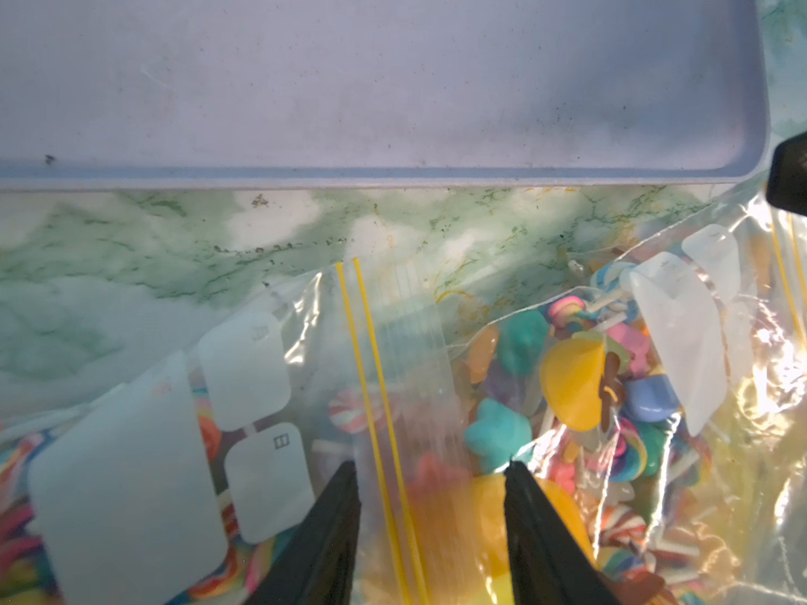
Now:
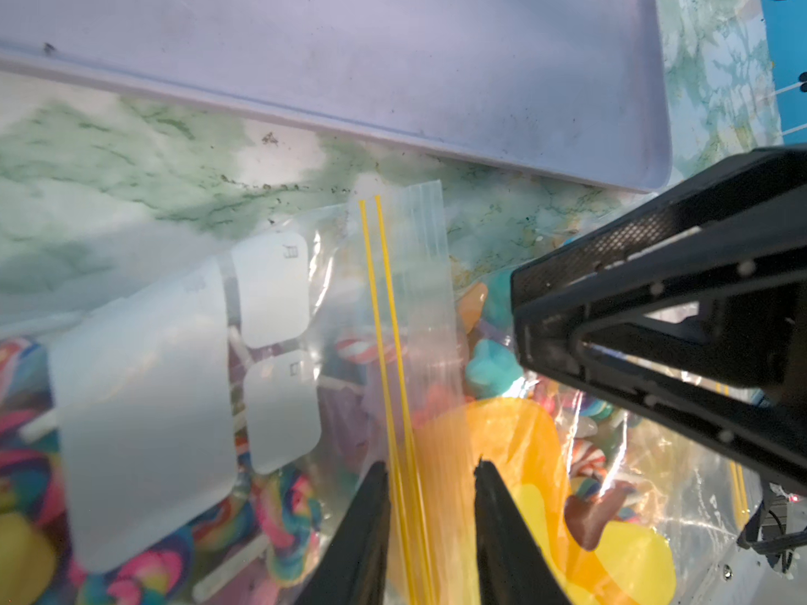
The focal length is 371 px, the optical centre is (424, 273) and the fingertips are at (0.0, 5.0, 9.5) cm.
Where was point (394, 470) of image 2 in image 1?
[389, 542]
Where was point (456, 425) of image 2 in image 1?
[454, 500]
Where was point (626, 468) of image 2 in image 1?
[677, 534]
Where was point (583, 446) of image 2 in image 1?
[617, 512]
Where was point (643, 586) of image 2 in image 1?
out of view
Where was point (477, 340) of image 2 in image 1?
[480, 401]
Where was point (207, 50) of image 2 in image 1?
[190, 126]
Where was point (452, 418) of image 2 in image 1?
[449, 492]
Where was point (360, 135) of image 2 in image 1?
[350, 182]
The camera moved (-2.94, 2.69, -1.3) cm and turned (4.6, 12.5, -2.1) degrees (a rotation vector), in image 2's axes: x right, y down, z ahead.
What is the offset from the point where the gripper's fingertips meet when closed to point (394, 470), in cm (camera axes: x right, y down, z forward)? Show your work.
Same point in image 1: (389, 542)
Lens distortion: small
Without the rotation = (389, 542) rotated by (-4.6, -12.5, 2.1) degrees = (287, 603)
Shift in y = 603 - 470 = 133 px
Pixels from centre = 603 - 273 = 330 px
Depth = (focal length * move down - pixels from centre * move ahead) / shift = (371 * 2.69 - 330 * (-1.3)) / 133 = (997.99 - (-429)) / 133 = 1426.99 / 133 = 10.7 cm
Right of the camera: about -0.9 cm
Down from the camera: about 5.3 cm
Offset = (right, down, depth) - fingertips = (-0.9, 5.3, 10.7) - (0.0, 5.0, 9.5) = (-0.9, 0.3, 1.2) cm
Between the fingers? maybe
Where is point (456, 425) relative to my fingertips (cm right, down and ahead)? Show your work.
Same point in image 1: (454, 500)
Lens distortion: small
Without the rotation = (454, 500) rotated by (-4.6, -12.5, 2.1) degrees = (363, 545)
Shift in y = 545 - 425 = 120 px
Pixels from centre = 545 - 273 = 272 px
Depth = (focal length * move down - pixels from centre * move ahead) / shift = (371 * 2.69 - 272 * (-1.3)) / 120 = (997.99 - (-353.6)) / 120 = 1351.59 / 120 = 11.3 cm
Right of the camera: about 0.9 cm
Down from the camera: about 4.3 cm
Offset = (right, down, depth) - fingertips = (0.9, 4.3, 11.3) - (0.0, 5.0, 9.5) = (0.9, -0.7, 1.8) cm
Between the fingers? no
